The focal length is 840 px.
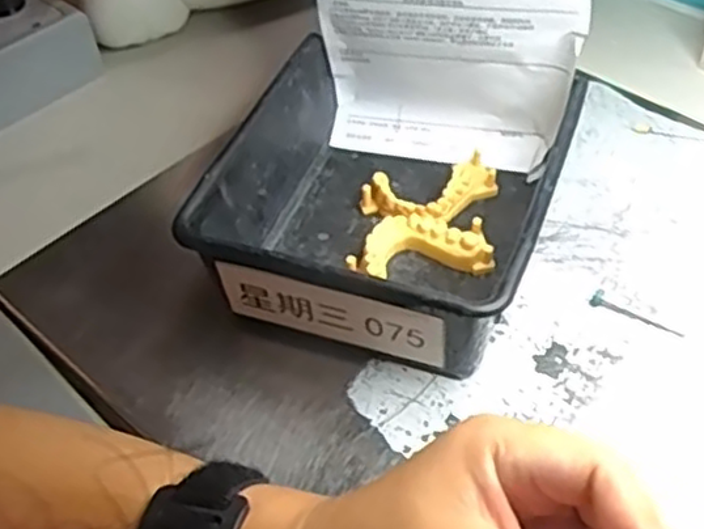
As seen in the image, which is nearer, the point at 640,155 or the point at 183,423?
the point at 183,423

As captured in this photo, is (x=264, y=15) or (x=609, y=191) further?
(x=264, y=15)

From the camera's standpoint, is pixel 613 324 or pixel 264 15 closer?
pixel 613 324

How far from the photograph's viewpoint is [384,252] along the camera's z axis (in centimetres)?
44.3

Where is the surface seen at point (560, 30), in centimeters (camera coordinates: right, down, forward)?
(10.9, -12.2, 44.0)

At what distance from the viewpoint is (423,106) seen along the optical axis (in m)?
0.515

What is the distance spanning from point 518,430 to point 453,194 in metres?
0.226

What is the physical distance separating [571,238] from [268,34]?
12.17 inches

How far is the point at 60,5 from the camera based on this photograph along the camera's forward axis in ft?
1.921

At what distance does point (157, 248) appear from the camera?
466 mm

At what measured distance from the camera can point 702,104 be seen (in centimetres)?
53.9

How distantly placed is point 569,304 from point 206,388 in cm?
18.9

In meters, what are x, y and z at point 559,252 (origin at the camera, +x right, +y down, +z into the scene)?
(0.113, -0.007, 0.453)

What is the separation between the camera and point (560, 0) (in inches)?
16.90

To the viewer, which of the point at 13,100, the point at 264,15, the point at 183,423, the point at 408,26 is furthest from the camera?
the point at 264,15

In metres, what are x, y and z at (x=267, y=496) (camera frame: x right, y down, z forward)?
(-0.030, 0.083, 0.296)

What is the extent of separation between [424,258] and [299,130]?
0.351 feet

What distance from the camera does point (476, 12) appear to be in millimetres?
448

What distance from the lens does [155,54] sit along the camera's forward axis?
62.5 centimetres

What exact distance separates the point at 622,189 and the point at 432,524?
29.7 centimetres

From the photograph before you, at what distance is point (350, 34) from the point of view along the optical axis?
488 millimetres

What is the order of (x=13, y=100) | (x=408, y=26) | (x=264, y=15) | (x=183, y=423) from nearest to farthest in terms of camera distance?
(x=183, y=423)
(x=408, y=26)
(x=13, y=100)
(x=264, y=15)

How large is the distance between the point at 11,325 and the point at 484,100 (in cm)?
29.2
